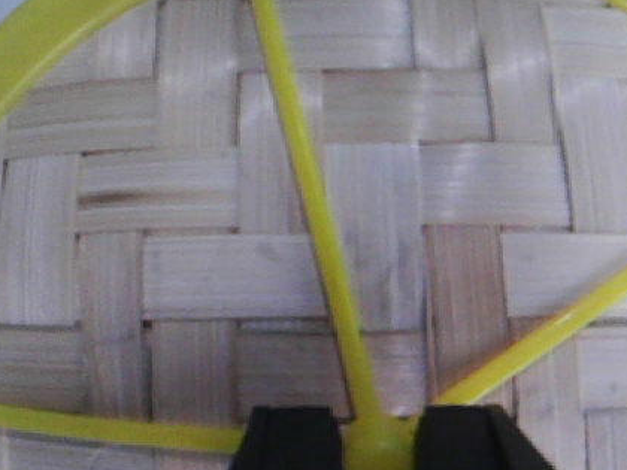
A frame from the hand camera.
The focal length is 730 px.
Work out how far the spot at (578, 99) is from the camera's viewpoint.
The depth is 134 millimetres.

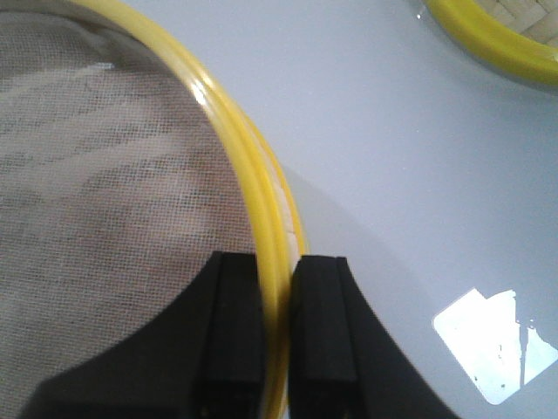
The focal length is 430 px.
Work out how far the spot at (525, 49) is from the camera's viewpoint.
The depth is 269 millimetres.

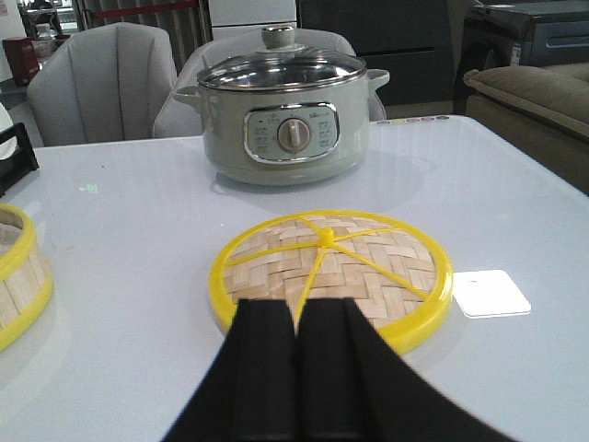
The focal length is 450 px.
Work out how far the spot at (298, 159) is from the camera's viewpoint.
The depth is 572 millimetres.

